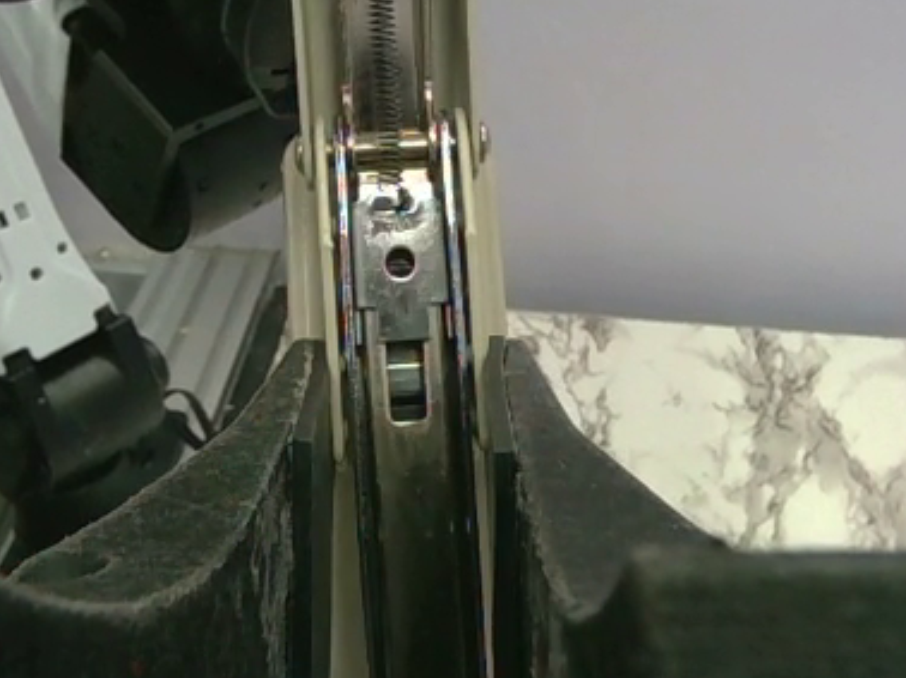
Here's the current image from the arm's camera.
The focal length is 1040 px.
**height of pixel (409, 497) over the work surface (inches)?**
It's 14.2 inches up.

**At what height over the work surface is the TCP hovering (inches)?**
The tips are 14.3 inches up.

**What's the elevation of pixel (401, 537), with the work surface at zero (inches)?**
Its height is 14.1 inches.

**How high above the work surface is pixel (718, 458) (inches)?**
Its height is 0.0 inches.

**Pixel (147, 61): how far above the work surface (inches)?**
It's 13.4 inches up.

